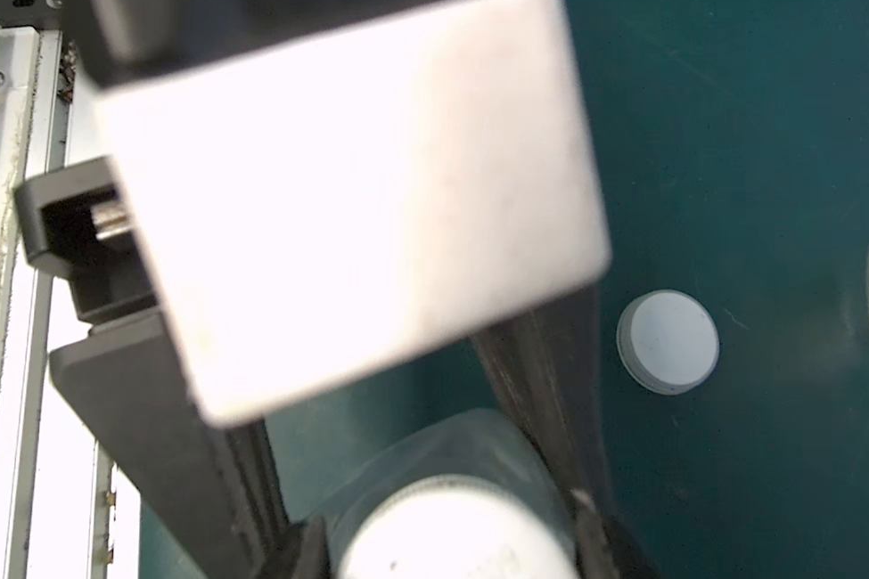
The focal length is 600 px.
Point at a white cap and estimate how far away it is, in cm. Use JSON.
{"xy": [667, 334], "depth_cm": 25.8}
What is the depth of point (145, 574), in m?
0.229
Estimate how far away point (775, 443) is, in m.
0.254
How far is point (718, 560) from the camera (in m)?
0.237
